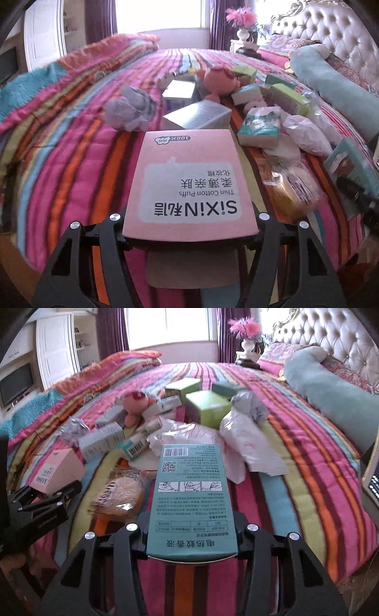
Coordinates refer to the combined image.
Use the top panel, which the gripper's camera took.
Depth estimate for the crumpled grey paper ball located at (130, 111), please. Report lengths in metres. Format: JSON -> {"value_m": 0.163}
What is the depth value of the spot at pixel (79, 83), in metres? Format: JSON -> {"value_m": 0.324}
State how much farther from the camera the silver box located at (199, 117) is than the spot at pixel (261, 222). Report lengths in metres. Format: JSON -> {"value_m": 0.092}
Could you estimate how far the bed located at (71, 166) is from the camera, in metres? Format: JSON -> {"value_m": 0.148}
Distance from the crumpled grey paper ball located at (130, 111) to the silver box located at (199, 117), in metres? Format: JSON -> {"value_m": 0.084}
Distance of the spot at pixel (250, 164) from the lens, in metres? Format: JSON -> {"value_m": 0.156}
The spot at pixel (285, 73) is how far from the camera, in metres? Format: JSON -> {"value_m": 0.629}
